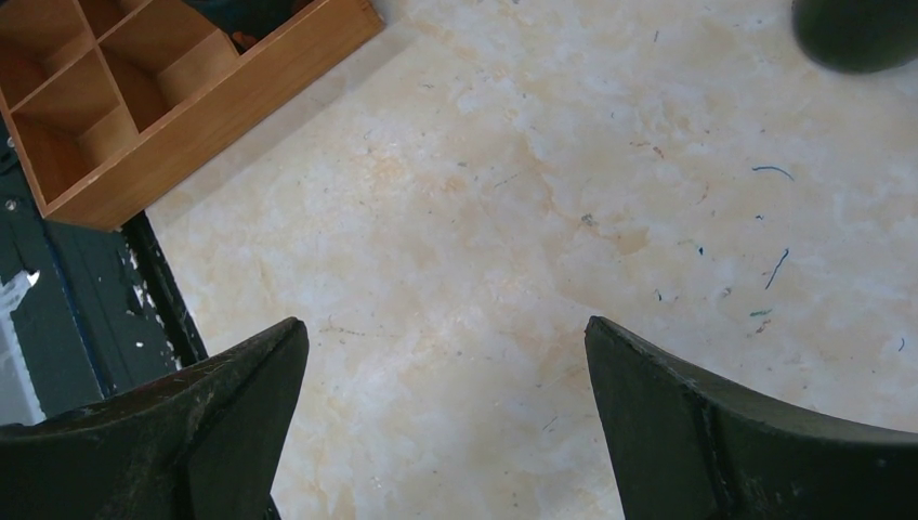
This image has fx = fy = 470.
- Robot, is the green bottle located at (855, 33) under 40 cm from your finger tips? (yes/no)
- Yes.
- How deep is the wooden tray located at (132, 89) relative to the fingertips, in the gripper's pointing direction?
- 221 mm in the pointing direction.
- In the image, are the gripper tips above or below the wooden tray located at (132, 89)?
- In the image, the gripper tips are below the wooden tray located at (132, 89).
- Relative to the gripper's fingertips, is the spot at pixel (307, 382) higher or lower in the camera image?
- In the camera image, the spot at pixel (307, 382) appears lower than the gripper's fingertips.
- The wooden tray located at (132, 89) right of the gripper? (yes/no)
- No.
